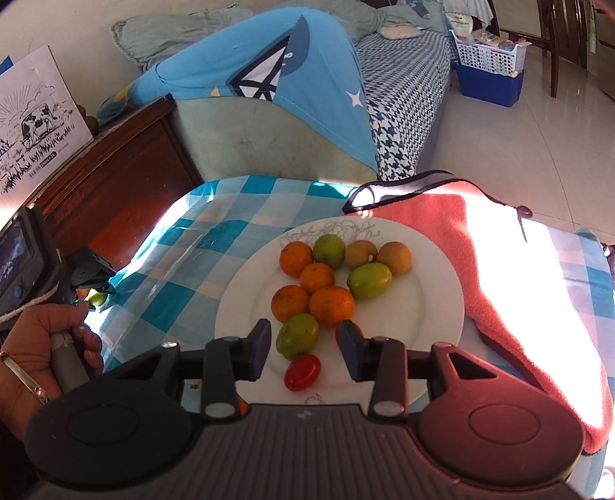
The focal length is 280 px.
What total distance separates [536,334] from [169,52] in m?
0.83

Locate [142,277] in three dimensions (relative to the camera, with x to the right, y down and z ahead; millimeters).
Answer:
(-223, 26, 350)

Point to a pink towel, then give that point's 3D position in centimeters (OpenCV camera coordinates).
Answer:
[499,269], at (15.2, 0.9, 18.4)

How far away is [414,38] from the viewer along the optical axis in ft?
3.29

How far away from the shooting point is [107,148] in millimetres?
308

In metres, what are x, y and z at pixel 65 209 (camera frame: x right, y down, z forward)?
(-0.318, -0.065, 0.280)

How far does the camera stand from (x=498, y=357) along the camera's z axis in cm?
16.4

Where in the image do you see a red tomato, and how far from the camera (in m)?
[302,371], 0.181 m

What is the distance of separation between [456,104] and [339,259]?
1.51 meters

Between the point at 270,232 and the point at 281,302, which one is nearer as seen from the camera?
the point at 281,302

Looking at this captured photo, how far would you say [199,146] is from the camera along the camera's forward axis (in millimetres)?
431

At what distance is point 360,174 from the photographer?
0.35 metres

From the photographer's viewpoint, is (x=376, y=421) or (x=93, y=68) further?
(x=93, y=68)

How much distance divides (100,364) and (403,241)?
299 mm

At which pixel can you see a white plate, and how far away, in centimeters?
(434, 308), 19.6 centimeters

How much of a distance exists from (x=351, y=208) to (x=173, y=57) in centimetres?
36.0

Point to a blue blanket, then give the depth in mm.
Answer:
(288, 77), 277 mm

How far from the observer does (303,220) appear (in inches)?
13.26

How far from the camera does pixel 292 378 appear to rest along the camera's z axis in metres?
0.18

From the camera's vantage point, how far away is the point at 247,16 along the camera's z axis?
729 millimetres

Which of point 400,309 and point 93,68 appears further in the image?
point 93,68
